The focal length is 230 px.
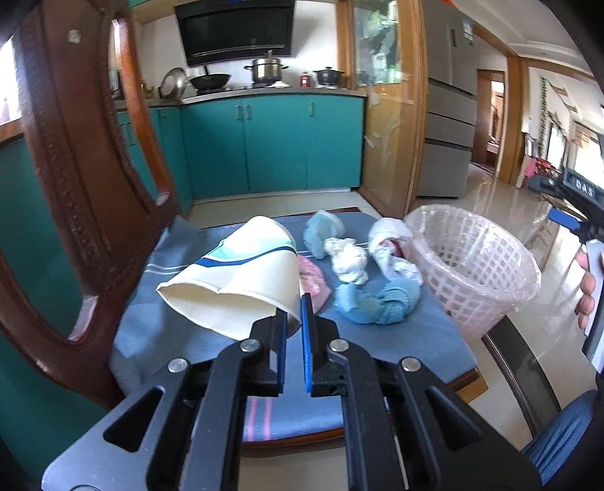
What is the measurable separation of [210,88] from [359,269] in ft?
5.442

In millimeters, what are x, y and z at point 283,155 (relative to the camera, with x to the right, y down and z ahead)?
(-61, -604, 1516)

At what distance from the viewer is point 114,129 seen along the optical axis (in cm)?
22.3

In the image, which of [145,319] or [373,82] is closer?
[145,319]

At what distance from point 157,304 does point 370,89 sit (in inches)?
66.36

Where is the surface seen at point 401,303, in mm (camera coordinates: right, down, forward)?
(124, 68, 239)

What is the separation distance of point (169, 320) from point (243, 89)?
145.3 cm

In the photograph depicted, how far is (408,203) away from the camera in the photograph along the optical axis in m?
1.142

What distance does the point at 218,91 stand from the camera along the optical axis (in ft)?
4.357

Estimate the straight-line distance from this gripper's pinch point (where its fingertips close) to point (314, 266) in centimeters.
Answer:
18.9

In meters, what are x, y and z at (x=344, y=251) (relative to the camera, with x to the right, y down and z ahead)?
(0.071, 0.011, 0.311)

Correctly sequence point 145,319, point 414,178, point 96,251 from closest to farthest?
point 96,251, point 145,319, point 414,178

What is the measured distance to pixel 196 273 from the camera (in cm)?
12.1

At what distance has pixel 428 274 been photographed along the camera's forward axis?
0.291 m

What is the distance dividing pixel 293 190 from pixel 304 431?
1.621m

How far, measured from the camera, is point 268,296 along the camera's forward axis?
0.350 feet

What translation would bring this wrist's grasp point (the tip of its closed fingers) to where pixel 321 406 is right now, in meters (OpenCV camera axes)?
(0.026, 0.112, 0.040)

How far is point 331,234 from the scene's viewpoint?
0.364 meters

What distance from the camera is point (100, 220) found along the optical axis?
19.5cm

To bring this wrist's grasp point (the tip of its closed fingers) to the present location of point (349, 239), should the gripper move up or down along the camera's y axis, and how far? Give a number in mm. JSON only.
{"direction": "up", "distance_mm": 41}

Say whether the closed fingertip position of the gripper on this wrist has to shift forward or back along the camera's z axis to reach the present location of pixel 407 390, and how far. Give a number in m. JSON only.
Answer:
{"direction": "back", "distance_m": 0.076}

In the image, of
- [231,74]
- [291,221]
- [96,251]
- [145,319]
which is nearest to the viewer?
[96,251]

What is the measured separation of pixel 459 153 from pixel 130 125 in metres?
2.202

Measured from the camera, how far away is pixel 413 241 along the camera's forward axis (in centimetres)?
30.9

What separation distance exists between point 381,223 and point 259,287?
10.32 inches

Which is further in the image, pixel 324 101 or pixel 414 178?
pixel 324 101

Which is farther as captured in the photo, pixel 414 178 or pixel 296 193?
pixel 296 193
